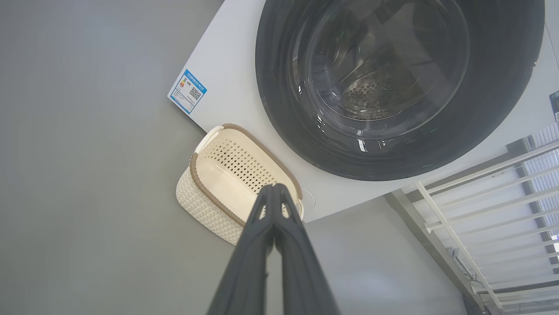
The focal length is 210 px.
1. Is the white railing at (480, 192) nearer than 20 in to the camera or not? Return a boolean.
False
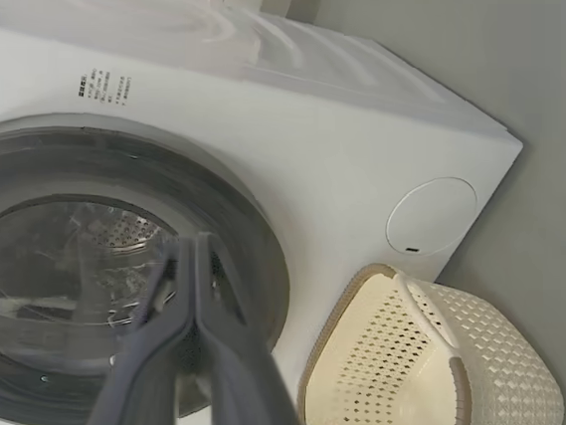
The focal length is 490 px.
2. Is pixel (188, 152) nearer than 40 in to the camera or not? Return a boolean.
True
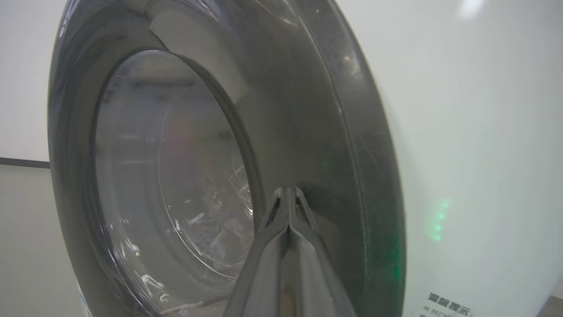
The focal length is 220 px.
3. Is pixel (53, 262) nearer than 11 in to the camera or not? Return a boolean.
False
